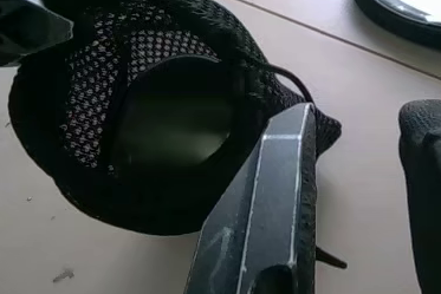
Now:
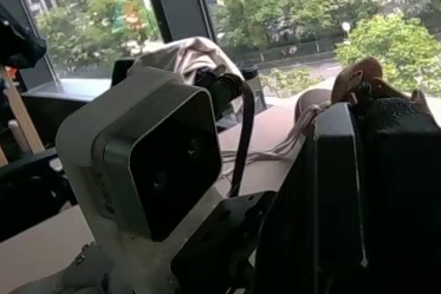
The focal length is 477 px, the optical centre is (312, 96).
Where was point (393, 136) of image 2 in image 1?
on the gripper
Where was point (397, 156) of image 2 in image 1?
on the gripper
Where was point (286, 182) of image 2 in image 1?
on the gripper
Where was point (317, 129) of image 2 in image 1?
on the gripper
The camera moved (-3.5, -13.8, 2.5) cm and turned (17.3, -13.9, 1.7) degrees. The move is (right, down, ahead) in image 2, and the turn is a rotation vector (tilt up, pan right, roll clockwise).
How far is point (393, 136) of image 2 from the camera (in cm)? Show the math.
Match in image 1: it moves with the camera, so can't triangulate
Depth by eye ≈ 7.0 cm
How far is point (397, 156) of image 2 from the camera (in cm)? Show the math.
Match in image 1: it moves with the camera, so can't triangulate
Depth by eye ≈ 6.7 cm
